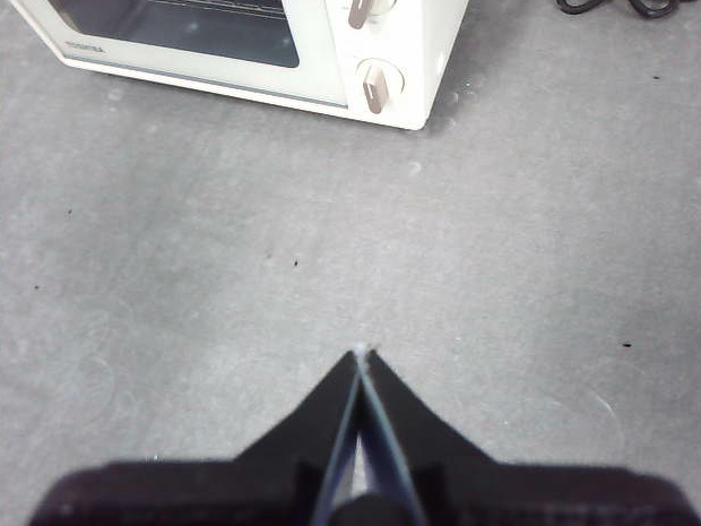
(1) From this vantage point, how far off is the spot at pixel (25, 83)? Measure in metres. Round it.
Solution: Roughly 0.53 m
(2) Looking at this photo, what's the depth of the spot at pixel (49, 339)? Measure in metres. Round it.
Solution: Roughly 0.41 m
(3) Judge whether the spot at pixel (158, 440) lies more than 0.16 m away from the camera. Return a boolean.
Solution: True
